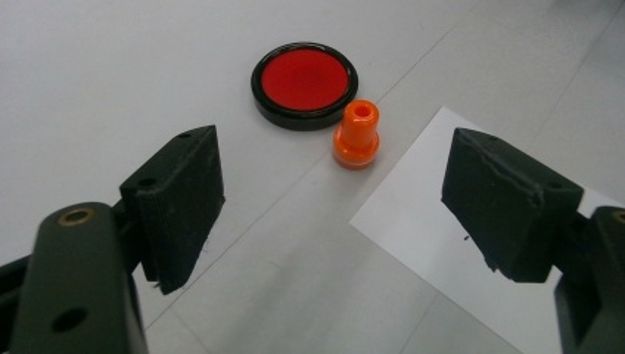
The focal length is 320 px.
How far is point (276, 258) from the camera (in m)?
0.158
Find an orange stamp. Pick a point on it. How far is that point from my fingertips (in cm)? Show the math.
Where the fingertips would meet: pixel (326, 163), depth ≈ 10.8 cm
Orange stamp: pixel (357, 134), depth ≈ 16.4 cm
Forward = object depth − fingertip depth = 16.4 − 10.8 = 5.6 cm
Right of the fingertips ≈ 1.8 cm
Down from the fingertips ≈ -1.7 cm
Total distance = √(forward² + right² + down²) = √(5.6² + 1.8² + (-1.7)²) = 6.1 cm
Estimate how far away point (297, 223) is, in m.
0.168
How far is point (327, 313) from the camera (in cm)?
14.6
